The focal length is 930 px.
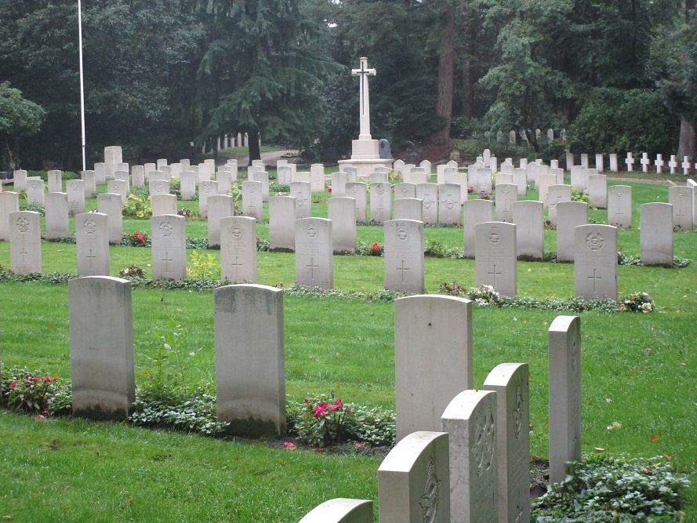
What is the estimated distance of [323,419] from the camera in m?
7.19

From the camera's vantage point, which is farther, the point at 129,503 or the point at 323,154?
the point at 323,154

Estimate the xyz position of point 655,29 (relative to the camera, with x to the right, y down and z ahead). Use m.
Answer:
(13.65, -10.31, 41.32)

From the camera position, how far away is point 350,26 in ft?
167

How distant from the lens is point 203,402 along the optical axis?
7.90m

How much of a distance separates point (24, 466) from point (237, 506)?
1.67 meters

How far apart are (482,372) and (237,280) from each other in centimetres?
628

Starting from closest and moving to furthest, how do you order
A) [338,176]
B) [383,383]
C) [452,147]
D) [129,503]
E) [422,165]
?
[129,503], [383,383], [338,176], [422,165], [452,147]

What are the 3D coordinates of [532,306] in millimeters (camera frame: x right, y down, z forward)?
(2497, 616, 12583)

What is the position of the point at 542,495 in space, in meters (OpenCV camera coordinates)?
(1.26, 1.52, 6.01)

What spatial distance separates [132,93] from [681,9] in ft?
83.9

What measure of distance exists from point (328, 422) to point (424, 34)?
150 feet

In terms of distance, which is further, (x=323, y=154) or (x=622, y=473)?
(x=323, y=154)

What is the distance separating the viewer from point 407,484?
3.45 m

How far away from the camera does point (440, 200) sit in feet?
71.8

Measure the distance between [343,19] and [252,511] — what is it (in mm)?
46985

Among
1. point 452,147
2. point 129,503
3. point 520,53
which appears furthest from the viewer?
point 452,147

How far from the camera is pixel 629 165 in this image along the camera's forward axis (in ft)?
129

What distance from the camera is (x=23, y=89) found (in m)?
42.5

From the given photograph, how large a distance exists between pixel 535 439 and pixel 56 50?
37.0m

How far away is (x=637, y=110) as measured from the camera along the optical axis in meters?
39.9

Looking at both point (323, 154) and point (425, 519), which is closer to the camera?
point (425, 519)

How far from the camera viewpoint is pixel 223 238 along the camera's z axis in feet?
47.8
